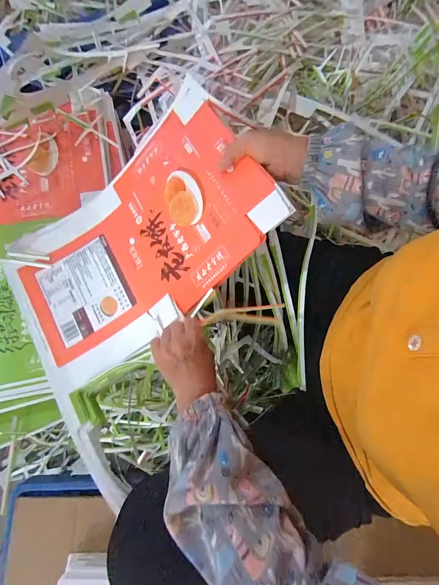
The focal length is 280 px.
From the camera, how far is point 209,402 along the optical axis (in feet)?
1.102

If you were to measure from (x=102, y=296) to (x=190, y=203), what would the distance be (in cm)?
22.9

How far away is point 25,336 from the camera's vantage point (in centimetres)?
50.7

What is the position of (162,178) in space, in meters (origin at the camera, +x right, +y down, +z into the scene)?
(-0.095, -0.188, 0.470)

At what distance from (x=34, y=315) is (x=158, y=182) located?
0.325 m

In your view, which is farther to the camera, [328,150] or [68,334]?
[68,334]

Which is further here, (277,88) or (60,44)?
(60,44)

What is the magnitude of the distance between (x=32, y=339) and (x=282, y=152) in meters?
0.511

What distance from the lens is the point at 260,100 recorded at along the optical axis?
606 mm

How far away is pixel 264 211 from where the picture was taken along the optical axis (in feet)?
1.189

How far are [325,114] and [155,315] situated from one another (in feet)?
1.779

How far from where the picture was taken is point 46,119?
594 millimetres

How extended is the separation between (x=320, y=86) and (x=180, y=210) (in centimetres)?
44.6

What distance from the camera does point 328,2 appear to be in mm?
776

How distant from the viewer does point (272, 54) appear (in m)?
0.605

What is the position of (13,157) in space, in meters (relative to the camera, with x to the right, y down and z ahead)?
(-0.431, -0.282, 0.593)

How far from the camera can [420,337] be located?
212 mm

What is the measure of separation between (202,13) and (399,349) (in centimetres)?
99.7

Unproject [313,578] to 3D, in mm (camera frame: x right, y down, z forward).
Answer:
(69, 211, 209)

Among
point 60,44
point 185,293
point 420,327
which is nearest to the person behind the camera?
point 420,327

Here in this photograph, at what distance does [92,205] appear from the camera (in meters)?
0.559

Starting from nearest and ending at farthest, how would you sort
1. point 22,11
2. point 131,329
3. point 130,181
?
point 131,329 → point 130,181 → point 22,11

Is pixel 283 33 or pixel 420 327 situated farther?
pixel 283 33
